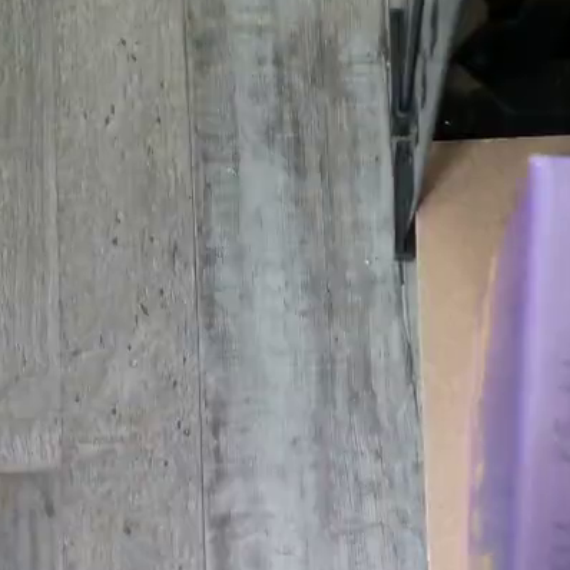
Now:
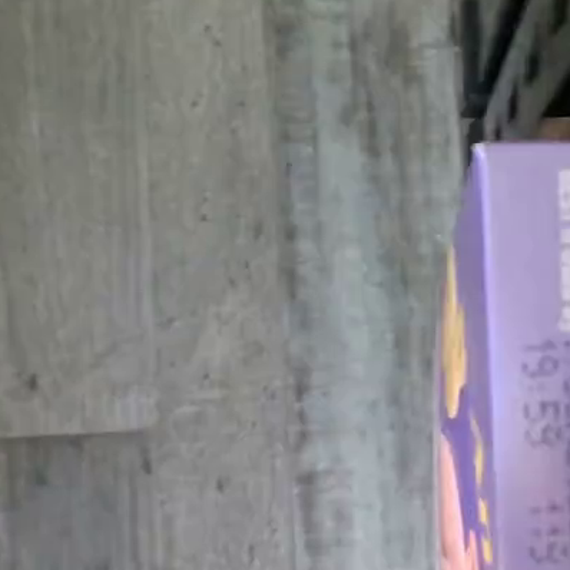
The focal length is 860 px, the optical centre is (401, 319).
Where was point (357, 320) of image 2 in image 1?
[279, 351]
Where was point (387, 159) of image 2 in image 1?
[314, 180]
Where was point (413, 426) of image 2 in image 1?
[338, 465]
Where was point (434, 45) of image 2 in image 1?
[365, 60]
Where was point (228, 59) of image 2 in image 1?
[144, 73]
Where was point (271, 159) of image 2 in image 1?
[189, 179]
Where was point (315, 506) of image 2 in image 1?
[231, 551]
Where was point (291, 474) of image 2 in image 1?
[205, 517]
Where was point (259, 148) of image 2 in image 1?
[177, 167]
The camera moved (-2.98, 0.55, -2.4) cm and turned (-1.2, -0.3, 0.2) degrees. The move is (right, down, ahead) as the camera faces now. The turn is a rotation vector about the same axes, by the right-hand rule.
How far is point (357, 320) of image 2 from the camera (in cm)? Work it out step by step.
Same point in image 1: (279, 351)
Lens distortion: small
Corrected for the turn = (279, 351) rotated by (1.2, 0.3, -0.2) degrees = (284, 333)
Parallax in x = 284 − 357 = -73 px
Pixels from centre = 284 − 401 = -117 px
Depth = (focal length × move right − pixels from centre × move ahead) / parallax = (860 × (-2.98) − (-117) × (-2.4)) / (-73) = (-2562.8 − 280.8) / (-73) = -2843.6 / (-73) = 39.0 cm
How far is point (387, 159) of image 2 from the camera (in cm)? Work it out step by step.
Same point in image 1: (314, 180)
Lens distortion: small
Corrected for the turn = (314, 180) rotated by (1.2, 0.3, -0.2) degrees = (318, 162)
Parallax in x = 318 − 387 = -69 px
Pixels from centre = 318 − 401 = -83 px
Depth = (focal length × move right − pixels from centre × move ahead) / parallax = (860 × (-2.98) − (-83) × (-2.4)) / (-69) = (-2562.8 − 199.2) / (-69) = -2762 / (-69) = 40.0 cm
